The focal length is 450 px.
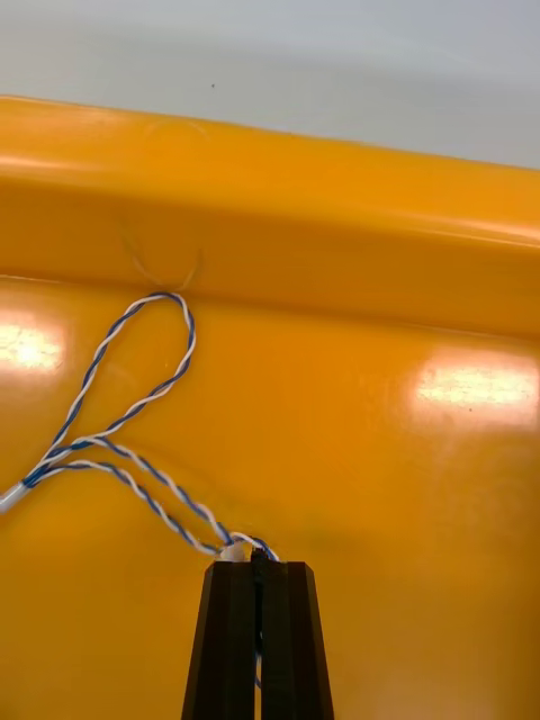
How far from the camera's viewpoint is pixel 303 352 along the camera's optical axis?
140 mm

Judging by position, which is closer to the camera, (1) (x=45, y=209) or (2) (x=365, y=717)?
(1) (x=45, y=209)

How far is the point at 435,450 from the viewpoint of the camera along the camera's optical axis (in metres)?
0.14

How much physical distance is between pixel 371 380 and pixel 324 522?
0.05 meters

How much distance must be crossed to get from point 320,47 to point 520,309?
0.11 m

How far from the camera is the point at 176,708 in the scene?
132 mm

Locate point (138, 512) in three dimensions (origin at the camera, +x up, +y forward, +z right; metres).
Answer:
(-0.046, 0.134, -0.037)

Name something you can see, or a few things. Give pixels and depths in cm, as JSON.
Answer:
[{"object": "bin wall", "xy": [271, 215], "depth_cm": 7.8}]

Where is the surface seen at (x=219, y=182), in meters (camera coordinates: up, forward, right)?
(0.030, 0.075, -0.007)

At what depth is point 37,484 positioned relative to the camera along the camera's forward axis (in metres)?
0.13

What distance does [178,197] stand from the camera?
77 millimetres

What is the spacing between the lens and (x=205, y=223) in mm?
84

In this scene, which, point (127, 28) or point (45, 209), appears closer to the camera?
point (45, 209)

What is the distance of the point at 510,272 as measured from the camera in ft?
0.30

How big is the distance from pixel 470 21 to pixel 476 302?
11.4 centimetres

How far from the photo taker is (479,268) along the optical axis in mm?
90

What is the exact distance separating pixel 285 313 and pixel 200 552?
7.8cm
